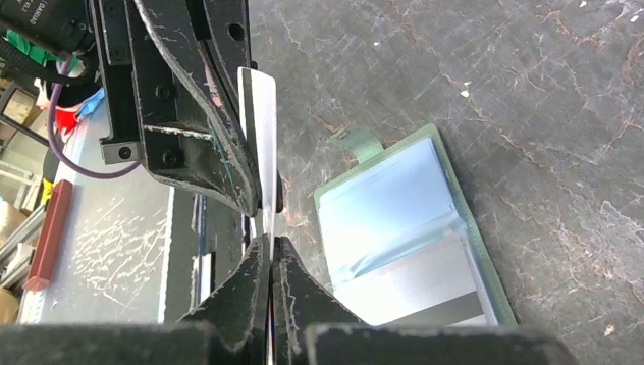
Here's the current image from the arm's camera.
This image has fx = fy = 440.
Operator: Find the distance between the point at (249, 269) and the camera. Report lengths in centimetres.
Robot: approximately 10.8 centimeters
Operator: Is the point at (582, 68) less than 16 centimeters out from the lens? (Y/N)
Robot: N
Operator: how far away is the point at (36, 3) from the camera in this shot
Report lengths in centimetres.
Robot: approximately 21.9 centimeters
Operator: How far apart are the point at (96, 302) and the point at (582, 68) in real space, point to point (centimetres)?
Robot: approximately 55.0 centimeters
Operator: Please report the distance between the lens and the point at (78, 183). Report lengths in centimetres.
Robot: approximately 75.7 centimeters
Operator: Looking at this photo, what's the depth of the point at (96, 302) (centimetres)?
Robot: approximately 52.8 centimeters
Operator: What distance separates the point at (370, 196) from the camera (centimetres)?
Robot: approximately 30.6 centimeters
